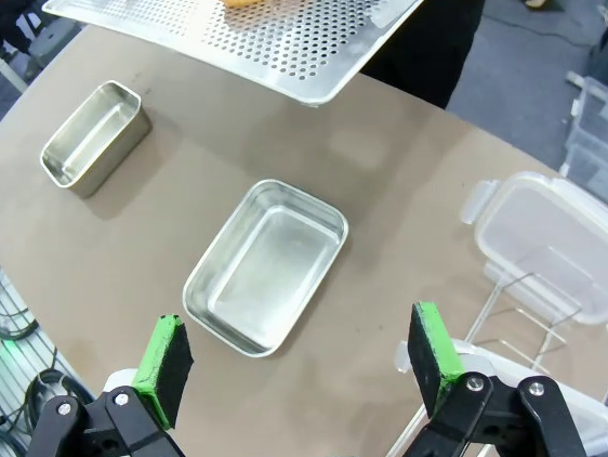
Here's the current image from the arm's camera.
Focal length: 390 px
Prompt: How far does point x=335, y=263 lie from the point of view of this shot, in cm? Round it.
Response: 47 centimeters

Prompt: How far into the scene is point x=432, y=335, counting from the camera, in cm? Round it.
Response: 11 centimeters

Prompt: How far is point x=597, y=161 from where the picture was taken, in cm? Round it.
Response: 124 centimeters

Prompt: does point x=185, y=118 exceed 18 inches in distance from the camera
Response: yes

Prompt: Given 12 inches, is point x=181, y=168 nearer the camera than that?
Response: no

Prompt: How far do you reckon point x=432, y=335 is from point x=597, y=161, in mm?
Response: 1627 millimeters

